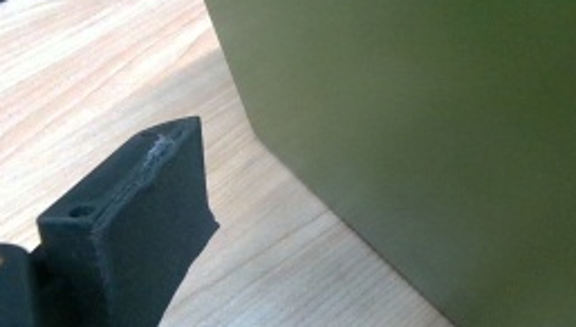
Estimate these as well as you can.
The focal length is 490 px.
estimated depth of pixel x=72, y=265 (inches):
3
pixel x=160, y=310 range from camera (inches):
3
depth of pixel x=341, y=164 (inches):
6
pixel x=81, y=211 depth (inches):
3
